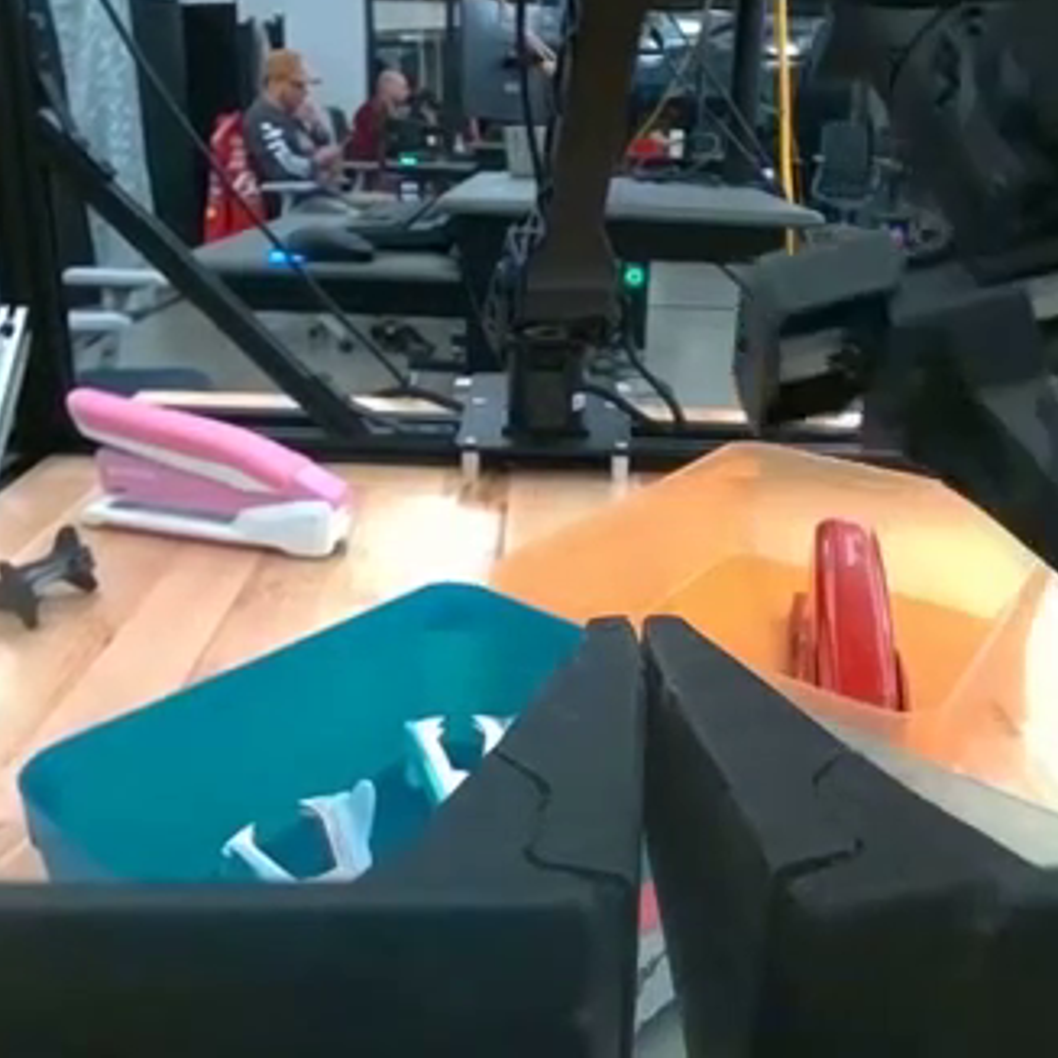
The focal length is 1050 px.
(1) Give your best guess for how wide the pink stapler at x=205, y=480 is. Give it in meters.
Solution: 0.071 m
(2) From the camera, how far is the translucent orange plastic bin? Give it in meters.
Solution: 0.587 m
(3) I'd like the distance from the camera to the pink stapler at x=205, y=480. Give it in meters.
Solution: 0.607 m
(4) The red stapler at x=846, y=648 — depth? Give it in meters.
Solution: 0.432 m
